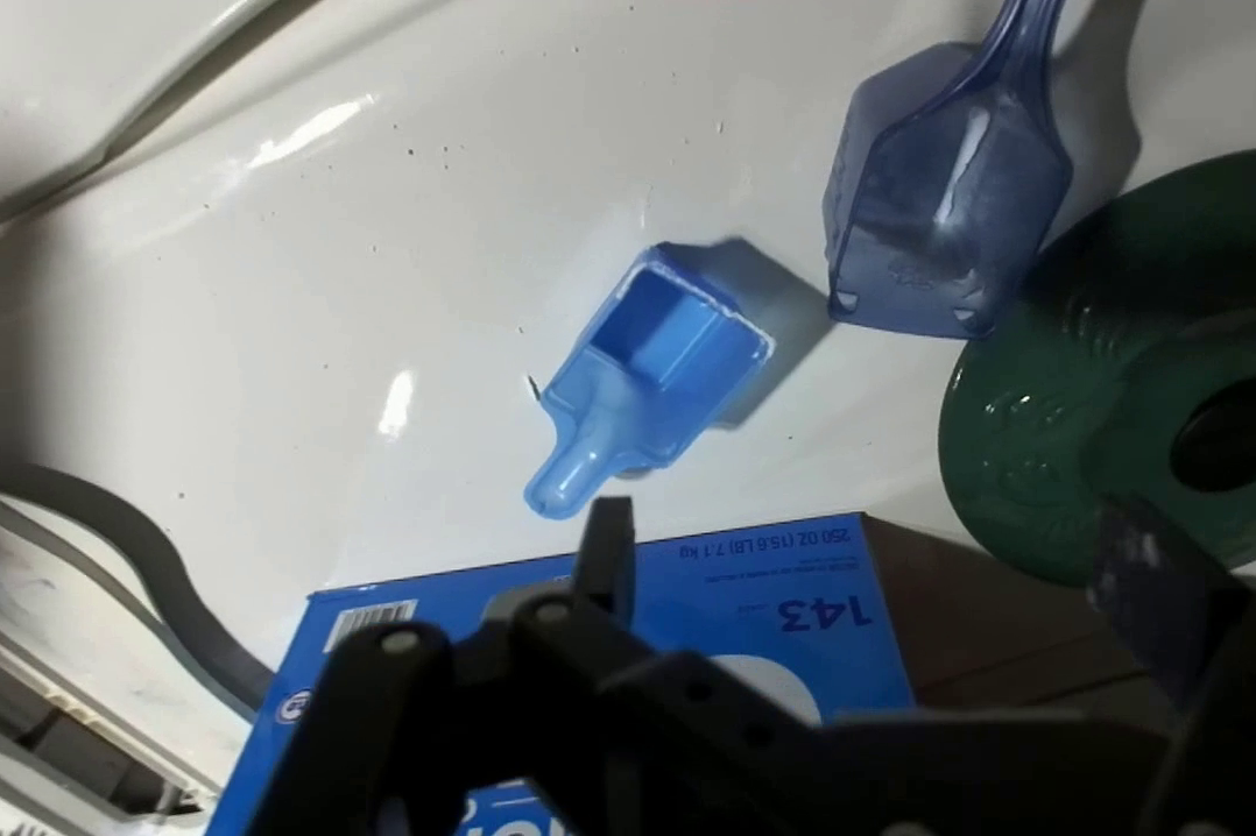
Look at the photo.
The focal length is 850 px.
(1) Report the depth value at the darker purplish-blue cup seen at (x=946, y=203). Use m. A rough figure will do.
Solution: 0.27 metres
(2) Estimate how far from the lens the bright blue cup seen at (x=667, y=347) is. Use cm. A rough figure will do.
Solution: 37 centimetres
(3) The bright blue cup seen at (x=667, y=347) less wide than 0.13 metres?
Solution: Yep
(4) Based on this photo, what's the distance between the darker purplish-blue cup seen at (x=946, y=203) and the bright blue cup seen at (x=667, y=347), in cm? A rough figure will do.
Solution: 14 centimetres
